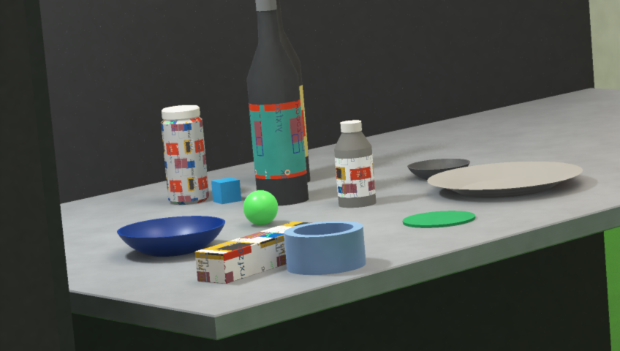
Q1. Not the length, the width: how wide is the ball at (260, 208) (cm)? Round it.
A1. around 5 cm

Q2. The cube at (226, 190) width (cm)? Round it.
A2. around 4 cm

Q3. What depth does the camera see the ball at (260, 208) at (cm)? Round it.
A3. around 316 cm

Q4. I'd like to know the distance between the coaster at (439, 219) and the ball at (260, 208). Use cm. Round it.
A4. around 25 cm

